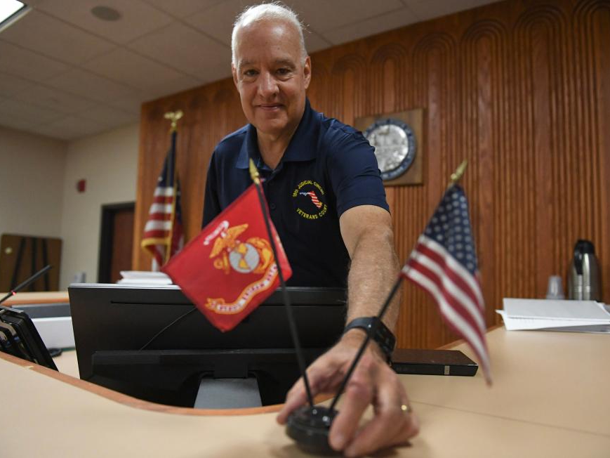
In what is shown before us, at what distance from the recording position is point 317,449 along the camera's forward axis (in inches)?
19.0

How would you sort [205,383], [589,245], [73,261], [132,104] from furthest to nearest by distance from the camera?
[73,261] → [132,104] → [589,245] → [205,383]

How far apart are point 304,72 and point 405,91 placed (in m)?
2.21

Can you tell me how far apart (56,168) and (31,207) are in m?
0.70

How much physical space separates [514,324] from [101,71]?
427 centimetres

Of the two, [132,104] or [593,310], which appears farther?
[132,104]

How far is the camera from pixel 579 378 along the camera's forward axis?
2.81 ft

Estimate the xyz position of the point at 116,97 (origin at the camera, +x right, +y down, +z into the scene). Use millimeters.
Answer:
(-2099, -1461, 5044)

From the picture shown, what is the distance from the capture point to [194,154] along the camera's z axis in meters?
4.66

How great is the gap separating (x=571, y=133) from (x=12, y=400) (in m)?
3.11

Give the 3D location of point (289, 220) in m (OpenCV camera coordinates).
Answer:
(-0.05, -0.02, 1.37)

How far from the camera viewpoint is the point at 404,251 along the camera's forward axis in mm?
3337

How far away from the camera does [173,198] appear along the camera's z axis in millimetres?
4473

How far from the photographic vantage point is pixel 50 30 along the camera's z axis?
11.8 feet

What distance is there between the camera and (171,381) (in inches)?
31.9

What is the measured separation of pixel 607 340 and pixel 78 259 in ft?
21.5

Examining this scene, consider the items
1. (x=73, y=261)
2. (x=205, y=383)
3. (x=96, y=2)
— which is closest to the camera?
(x=205, y=383)

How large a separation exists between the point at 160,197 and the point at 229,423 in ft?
13.7

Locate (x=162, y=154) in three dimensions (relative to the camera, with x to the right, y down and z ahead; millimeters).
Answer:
(-1568, -815, 4968)

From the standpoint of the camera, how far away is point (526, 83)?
2.96 meters

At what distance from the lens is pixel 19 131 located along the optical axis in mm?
6344

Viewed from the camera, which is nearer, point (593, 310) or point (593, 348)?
point (593, 348)

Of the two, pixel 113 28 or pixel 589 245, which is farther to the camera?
pixel 113 28
